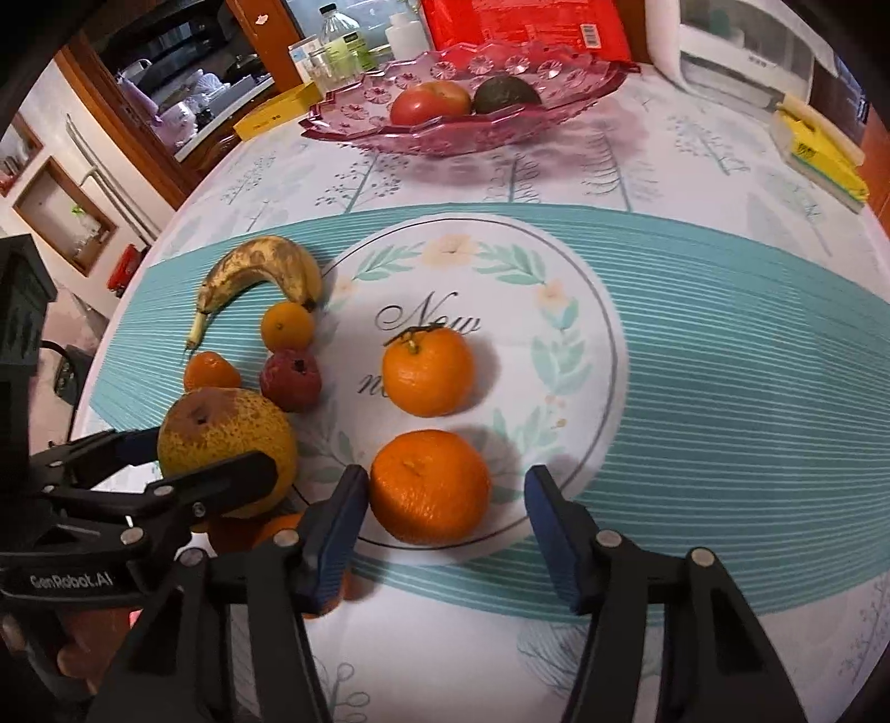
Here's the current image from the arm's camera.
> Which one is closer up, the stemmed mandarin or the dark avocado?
the stemmed mandarin
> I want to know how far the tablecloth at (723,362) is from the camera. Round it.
13 centimeters
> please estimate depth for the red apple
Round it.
19 centimeters
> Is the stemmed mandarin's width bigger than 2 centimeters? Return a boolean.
true
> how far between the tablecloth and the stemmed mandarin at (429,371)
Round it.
15 centimeters
